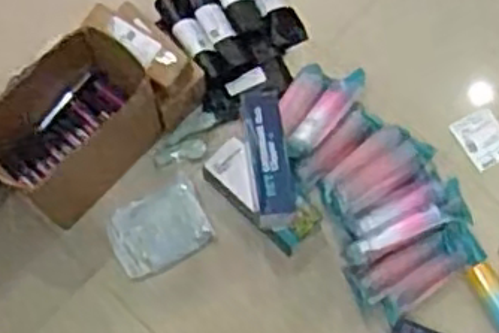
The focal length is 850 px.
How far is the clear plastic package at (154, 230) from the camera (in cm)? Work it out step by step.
Edge pixels: (113, 252), (203, 208)
True size: about 18.1 cm
Size in pixels = sqrt((203 - 113)^2 + (252 - 208)^2) = 100 px
Depth = focal length * true size / size in pixels = 850 * 18.1 / 100 = 153.9 cm
